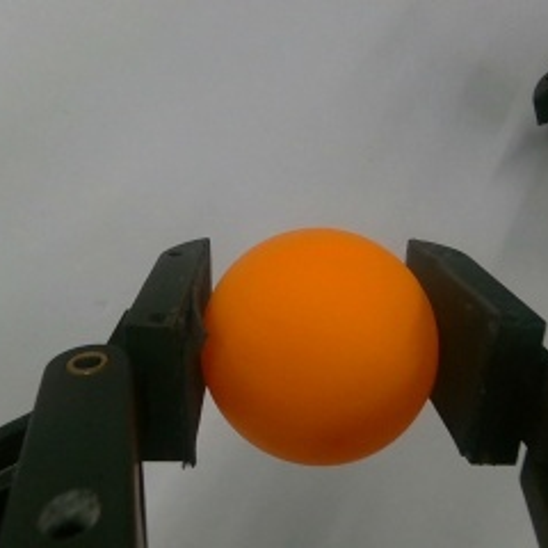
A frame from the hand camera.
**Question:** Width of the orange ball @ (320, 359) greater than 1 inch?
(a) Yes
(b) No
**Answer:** a

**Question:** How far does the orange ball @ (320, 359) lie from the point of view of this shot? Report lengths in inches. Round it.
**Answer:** 3 inches

